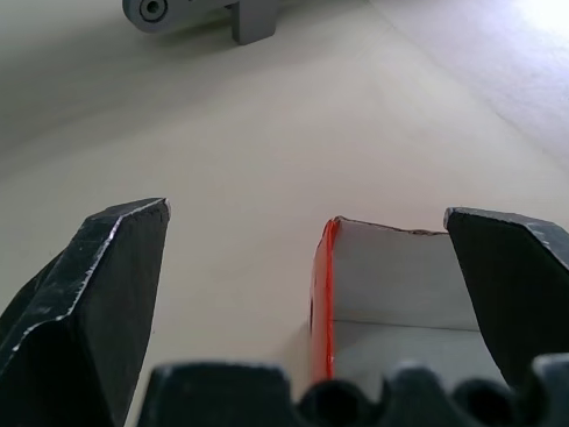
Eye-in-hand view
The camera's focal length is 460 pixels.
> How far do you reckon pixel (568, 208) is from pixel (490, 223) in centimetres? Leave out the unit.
22.0
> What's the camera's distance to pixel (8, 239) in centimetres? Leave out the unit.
22.6
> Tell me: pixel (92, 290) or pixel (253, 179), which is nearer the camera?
pixel (92, 290)
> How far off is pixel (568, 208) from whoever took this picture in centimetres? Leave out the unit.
26.5
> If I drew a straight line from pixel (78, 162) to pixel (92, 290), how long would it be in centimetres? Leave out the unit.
22.5
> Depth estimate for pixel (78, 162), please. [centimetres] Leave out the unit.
26.3
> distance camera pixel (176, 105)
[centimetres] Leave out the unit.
30.1
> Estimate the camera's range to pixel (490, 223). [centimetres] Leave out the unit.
8.6
